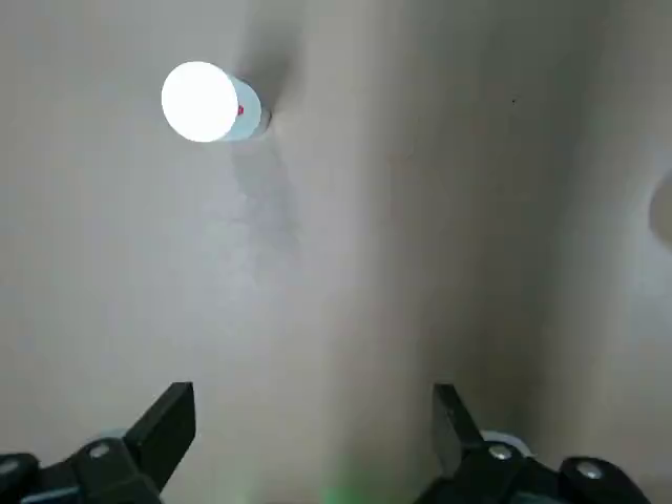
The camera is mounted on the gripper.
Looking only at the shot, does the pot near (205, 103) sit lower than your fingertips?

No.

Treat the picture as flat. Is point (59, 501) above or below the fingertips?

Below.

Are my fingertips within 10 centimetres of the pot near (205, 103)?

No.

